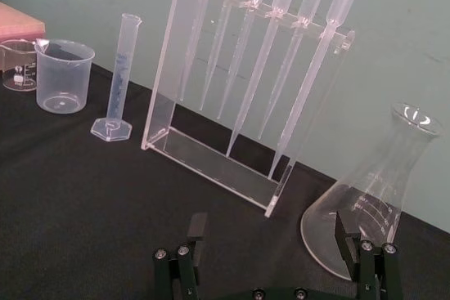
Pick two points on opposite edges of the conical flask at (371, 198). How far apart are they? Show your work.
Physical span ≈ 15.8 cm
Edges: (318, 263), (435, 121)
Span in pixels = √((435 - 318)² + (263 - 121)²) = 184 px
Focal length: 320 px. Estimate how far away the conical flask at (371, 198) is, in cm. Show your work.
Distance from the camera = focal length · physical span / span in pixels = 320 · 15.8 / 184 = 27.5 cm
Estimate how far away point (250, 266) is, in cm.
26.4
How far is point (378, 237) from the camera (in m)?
0.262
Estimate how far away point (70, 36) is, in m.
0.830
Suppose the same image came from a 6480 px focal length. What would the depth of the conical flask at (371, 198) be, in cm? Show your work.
Distance from the camera = focal length · physical span / span in pixels = 6480 · 15.8 / 184 = 556.4 cm
